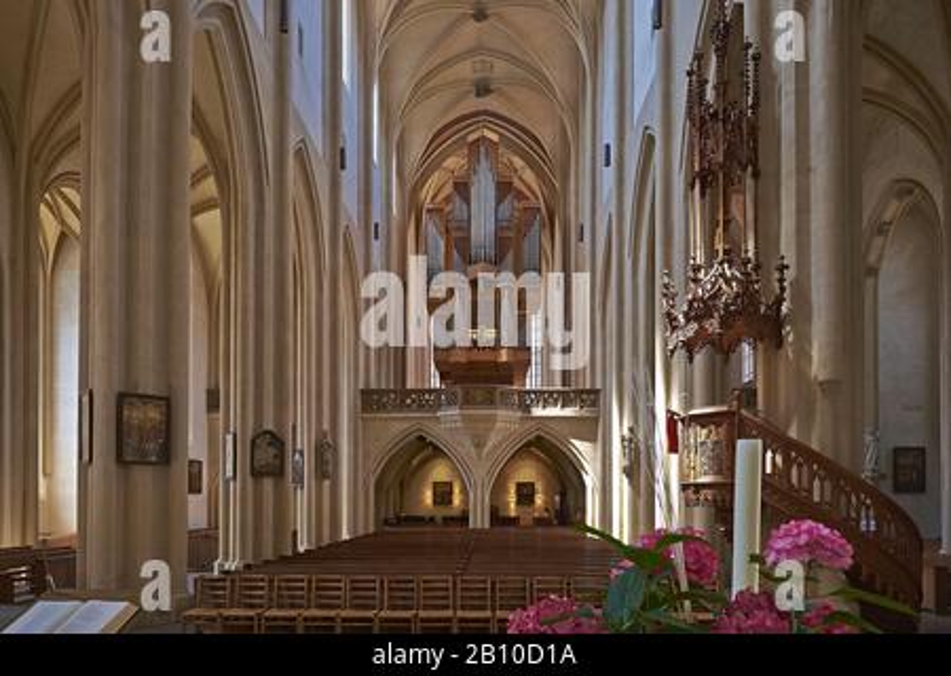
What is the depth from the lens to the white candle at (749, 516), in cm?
187.4
